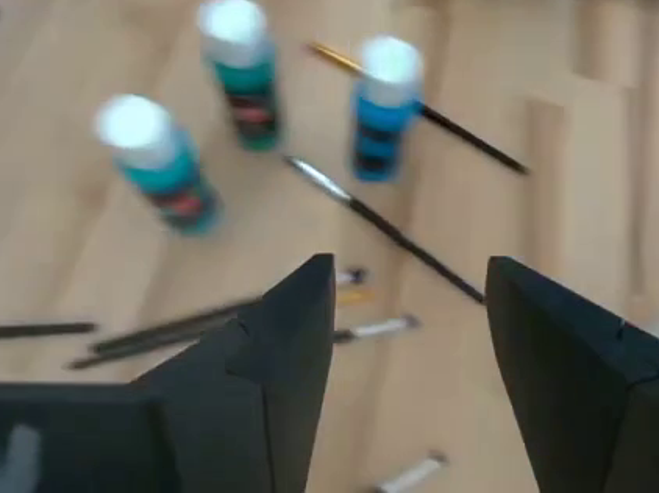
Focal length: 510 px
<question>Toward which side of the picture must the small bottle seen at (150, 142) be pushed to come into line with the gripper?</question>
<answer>Right.</answer>
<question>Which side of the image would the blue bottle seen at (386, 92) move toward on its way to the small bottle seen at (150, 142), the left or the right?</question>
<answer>Left.</answer>
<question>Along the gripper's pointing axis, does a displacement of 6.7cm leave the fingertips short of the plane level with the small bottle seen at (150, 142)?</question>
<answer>Yes.</answer>
